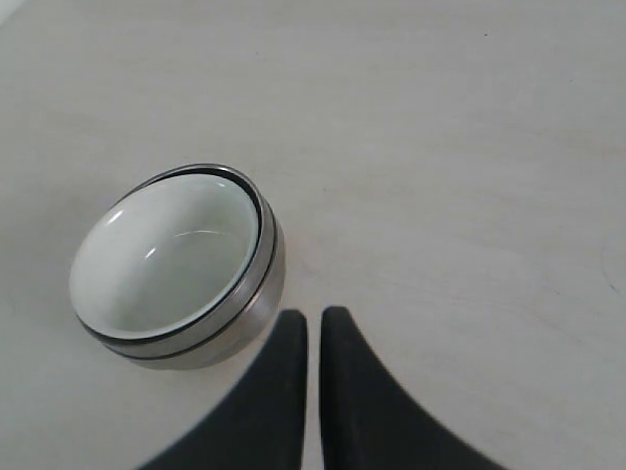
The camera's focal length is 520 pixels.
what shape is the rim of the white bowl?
Round
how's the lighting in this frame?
Soft and fairly even
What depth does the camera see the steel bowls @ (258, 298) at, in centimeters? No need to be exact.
Roughly 32 cm
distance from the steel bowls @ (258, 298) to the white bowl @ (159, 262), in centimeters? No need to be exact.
Roughly 9 cm
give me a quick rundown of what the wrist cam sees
A white bowl is nested in shiny steel on the left side of a pale, mostly bare surface. Two dark gripper fingers come up from the bottom edge, and nothing is held between them.
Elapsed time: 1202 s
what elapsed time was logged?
The logged elapsed time is 1202 s.
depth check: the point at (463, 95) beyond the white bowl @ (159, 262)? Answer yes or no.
Yes
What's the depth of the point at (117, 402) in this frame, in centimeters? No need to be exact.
Roughly 37 cm
